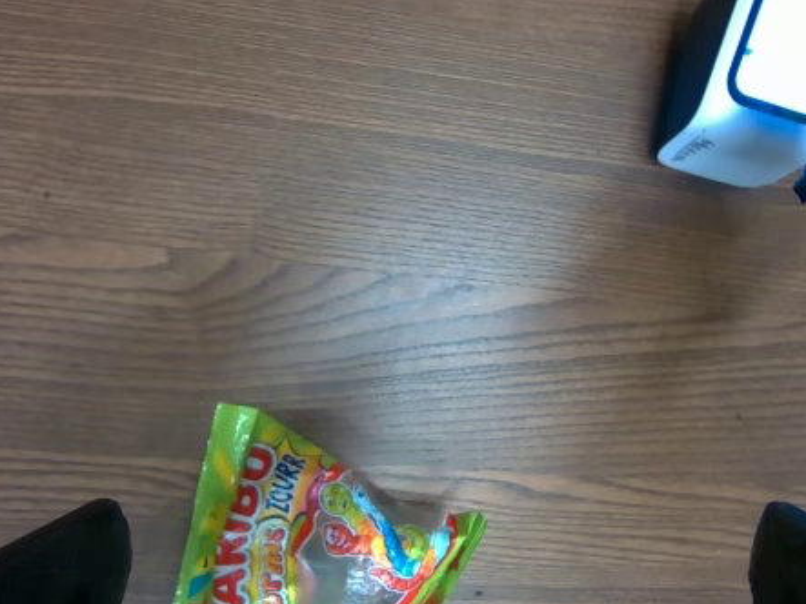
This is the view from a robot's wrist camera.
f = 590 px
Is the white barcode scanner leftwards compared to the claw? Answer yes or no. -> no
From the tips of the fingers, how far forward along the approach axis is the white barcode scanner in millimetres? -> 305 millimeters
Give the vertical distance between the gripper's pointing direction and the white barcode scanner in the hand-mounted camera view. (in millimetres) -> 52 millimeters up
